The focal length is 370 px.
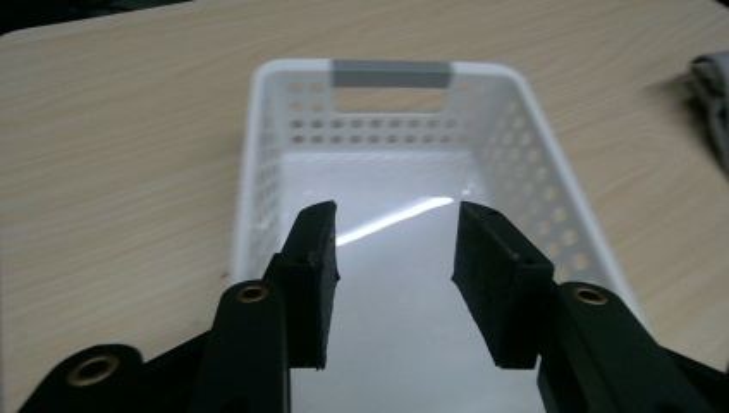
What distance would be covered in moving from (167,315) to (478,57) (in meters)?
0.356

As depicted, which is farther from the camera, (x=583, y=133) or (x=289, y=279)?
(x=583, y=133)

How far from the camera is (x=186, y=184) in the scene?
26.6cm

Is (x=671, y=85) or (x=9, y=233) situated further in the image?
(x=671, y=85)

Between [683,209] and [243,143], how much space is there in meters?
0.353

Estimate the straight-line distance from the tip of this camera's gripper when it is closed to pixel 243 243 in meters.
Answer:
0.083

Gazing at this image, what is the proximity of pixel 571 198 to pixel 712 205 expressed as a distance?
0.648 ft

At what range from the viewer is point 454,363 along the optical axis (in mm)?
217

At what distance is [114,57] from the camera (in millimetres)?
335

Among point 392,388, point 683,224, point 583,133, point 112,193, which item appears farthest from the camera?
point 583,133

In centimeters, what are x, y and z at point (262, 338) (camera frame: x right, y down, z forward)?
(-1.6, 2.0, 5.8)

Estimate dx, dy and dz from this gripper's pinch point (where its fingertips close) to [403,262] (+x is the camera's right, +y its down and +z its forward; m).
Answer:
(0.016, 0.029, 0.135)

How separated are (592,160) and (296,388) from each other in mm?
290

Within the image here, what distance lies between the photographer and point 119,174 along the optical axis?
266mm

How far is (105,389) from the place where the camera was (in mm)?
51

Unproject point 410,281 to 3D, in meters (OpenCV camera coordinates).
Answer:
(0.029, 0.048, 0.242)

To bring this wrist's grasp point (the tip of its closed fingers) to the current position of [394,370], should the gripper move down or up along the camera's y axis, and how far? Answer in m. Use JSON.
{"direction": "down", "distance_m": 0.086}

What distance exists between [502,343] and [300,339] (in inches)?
1.66

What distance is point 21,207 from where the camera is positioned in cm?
24.6

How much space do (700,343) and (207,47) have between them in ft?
1.476

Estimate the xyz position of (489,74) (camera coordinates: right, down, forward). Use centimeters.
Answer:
(8.2, -8.7, 24.5)

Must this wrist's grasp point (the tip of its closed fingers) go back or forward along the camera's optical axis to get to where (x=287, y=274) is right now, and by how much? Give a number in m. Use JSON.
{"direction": "back", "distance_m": 0.041}

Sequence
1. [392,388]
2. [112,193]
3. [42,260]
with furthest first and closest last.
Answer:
[112,193], [42,260], [392,388]

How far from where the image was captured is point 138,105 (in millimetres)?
304

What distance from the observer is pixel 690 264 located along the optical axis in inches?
10.53

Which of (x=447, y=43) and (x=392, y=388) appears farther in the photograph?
(x=447, y=43)

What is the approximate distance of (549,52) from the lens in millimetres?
394
